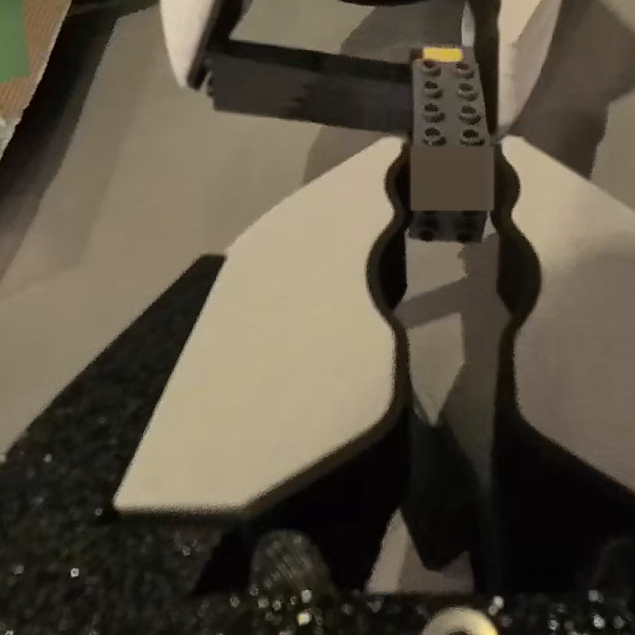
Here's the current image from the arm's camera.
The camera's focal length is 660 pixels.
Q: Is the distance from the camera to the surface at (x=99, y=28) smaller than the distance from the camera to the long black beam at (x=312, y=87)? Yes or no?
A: no
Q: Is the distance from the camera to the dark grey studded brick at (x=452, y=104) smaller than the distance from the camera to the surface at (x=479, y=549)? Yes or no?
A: yes
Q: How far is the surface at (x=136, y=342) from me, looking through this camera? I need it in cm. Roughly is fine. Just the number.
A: 9
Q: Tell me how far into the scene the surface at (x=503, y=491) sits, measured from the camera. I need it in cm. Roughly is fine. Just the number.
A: 17
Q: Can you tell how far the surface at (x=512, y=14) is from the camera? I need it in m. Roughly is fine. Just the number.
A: 0.14
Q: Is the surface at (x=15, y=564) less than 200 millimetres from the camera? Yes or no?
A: yes
